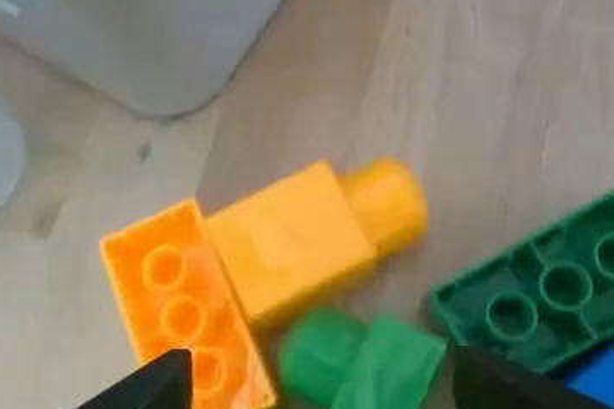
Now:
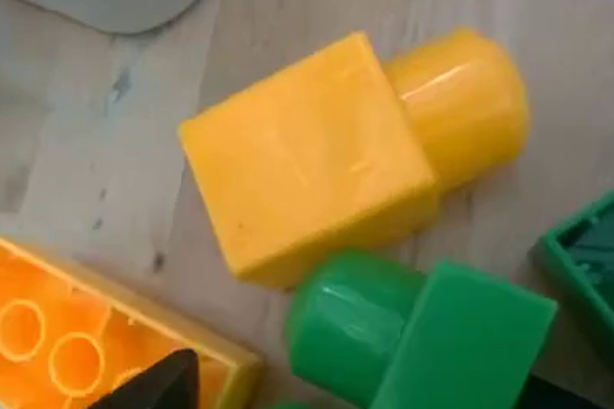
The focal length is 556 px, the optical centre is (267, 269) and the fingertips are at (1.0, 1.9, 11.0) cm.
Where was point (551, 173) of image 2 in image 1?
[440, 251]
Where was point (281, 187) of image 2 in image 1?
[274, 256]
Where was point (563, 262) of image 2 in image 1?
[439, 311]
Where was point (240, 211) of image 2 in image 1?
[250, 276]
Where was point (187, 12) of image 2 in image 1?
[199, 109]
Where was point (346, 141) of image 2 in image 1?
[317, 229]
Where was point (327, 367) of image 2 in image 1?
[304, 384]
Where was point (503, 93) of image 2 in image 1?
[413, 203]
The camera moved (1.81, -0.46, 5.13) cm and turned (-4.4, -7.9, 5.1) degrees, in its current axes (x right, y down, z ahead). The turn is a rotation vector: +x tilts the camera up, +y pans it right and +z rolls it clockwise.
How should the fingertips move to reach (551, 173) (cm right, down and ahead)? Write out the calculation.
Same point in image 1: (440, 251)
Lens distortion: small
With the camera's turn undone = (440, 251) rotated by (4.4, 7.9, -5.1) degrees = (525, 186)
Parallax in x = 525 - 551 = -26 px
Pixels from centre = 525 - 267 = 258 px
Depth = (focal length * move right - pixels from centre * move ahead) / parallax = (556 * 1.81 - 258 * 5.13) / (-26) = (1006.36 - 1323.54) / (-26) = -317.18 / (-26) = 12.2 cm
Right of the camera = (x - centre x) * depth / focal length = (551 - 267) * 12.2 / 556 = 6.2 cm
Down from the camera = (y - centre y) * depth / focal length = (173 - 269) * 12.2 / 556 = -2.1 cm
From the fingertips = (right, down, depth) - fingertips = (6.2, -2.1, 12.2) - (1.0, 1.9, 11.0) = (5.2, -4.0, 1.2) cm
Is that point where the fingertips would close? no
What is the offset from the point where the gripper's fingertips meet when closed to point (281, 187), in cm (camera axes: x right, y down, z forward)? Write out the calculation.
Same point in image 1: (274, 256)
Lens distortion: small
With the camera's turn undone = (274, 256) rotated by (4.4, 7.9, -5.1) degrees = (348, 209)
Parallax in x = 348 - 281 = 67 px
Pixels from centre = 348 - 267 = 81 px
Depth = (focal length * move right - pixels from centre * move ahead) / parallax = (556 * 1.81 - 81 * 5.13) / 67 = (1006.36 - 415.53) / 67 = 590.83 / 67 = 8.8 cm
Right of the camera = (x - centre x) * depth / focal length = (281 - 267) * 8.8 / 556 = 0.2 cm
Down from the camera = (y - centre y) * depth / focal length = (187 - 269) * 8.8 / 556 = -1.3 cm
From the fingertips = (right, down, depth) - fingertips = (0.2, -1.3, 8.8) - (1.0, 1.9, 11.0) = (-0.8, -3.2, -2.2) cm
Is that point where the fingertips would close? no
